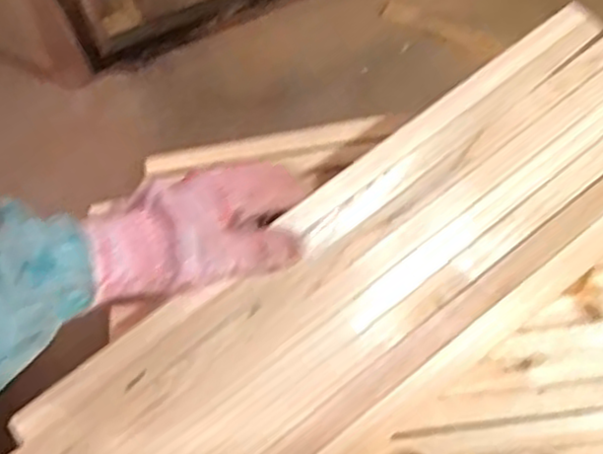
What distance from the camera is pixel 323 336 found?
1.512ft

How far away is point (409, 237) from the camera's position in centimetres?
48.4

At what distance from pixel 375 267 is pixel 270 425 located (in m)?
0.12

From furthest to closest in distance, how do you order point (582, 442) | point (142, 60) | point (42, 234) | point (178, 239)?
point (142, 60), point (582, 442), point (178, 239), point (42, 234)

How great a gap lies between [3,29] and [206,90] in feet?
1.77

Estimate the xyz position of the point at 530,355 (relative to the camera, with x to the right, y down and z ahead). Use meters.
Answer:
(0.150, 0.084, 0.495)

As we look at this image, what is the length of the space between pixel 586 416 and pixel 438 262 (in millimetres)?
133

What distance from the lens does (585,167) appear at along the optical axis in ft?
1.65

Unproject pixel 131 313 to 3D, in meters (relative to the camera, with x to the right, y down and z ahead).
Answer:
(-0.117, 0.060, 0.504)

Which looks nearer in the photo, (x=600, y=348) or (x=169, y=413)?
(x=169, y=413)

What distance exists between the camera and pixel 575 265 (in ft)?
1.57

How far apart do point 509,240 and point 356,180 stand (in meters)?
0.11

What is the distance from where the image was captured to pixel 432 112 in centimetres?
52.4

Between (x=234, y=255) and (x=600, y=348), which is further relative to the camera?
(x=600, y=348)

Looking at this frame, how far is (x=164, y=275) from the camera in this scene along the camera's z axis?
0.44 metres

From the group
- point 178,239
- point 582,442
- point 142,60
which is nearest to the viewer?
point 178,239

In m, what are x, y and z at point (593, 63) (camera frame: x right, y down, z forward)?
(0.206, -0.116, 0.534)

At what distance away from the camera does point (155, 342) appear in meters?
0.46

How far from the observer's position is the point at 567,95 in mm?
525

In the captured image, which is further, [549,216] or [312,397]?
[549,216]

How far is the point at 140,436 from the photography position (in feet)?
1.43

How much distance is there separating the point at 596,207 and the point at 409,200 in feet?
0.39

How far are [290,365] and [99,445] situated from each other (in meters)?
0.12
